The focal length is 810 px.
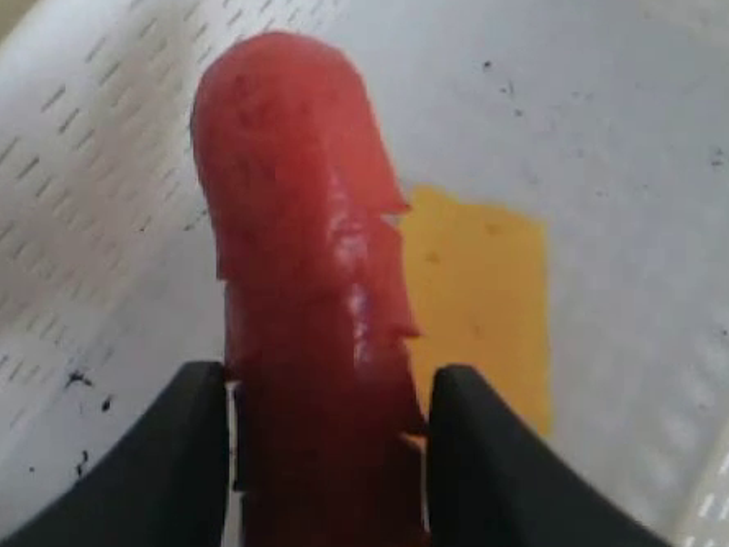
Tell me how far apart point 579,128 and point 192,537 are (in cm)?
15.4

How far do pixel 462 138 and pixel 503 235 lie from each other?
32 mm

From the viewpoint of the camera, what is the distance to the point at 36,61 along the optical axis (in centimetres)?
10.8

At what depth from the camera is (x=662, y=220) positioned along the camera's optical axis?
196mm

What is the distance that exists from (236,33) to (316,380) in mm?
89

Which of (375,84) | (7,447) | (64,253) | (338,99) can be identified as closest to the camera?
(338,99)

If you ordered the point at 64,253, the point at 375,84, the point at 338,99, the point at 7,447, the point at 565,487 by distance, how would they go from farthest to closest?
1. the point at 375,84
2. the point at 7,447
3. the point at 64,253
4. the point at 338,99
5. the point at 565,487

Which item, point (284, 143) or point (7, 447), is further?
point (7, 447)

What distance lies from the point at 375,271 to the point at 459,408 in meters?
0.019

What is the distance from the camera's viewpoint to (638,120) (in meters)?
0.201

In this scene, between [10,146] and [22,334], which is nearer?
[10,146]

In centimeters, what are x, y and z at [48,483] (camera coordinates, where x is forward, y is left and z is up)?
(17.1, 6.6, -4.4)

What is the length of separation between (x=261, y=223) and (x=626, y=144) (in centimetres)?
12.9

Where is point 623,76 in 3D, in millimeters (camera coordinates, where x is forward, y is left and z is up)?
(204, -65, 50)

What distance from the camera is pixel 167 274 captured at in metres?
0.183

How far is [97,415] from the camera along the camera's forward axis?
6.90 inches

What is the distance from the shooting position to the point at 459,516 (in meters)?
0.081

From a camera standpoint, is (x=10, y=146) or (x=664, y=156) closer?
(x=10, y=146)

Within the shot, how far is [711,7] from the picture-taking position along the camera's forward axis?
0.195 metres

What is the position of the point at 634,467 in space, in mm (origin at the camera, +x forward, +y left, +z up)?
(182, -58, -41)

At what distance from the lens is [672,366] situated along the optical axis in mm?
188

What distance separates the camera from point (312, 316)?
9.8 cm

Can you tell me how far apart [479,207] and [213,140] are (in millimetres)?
91
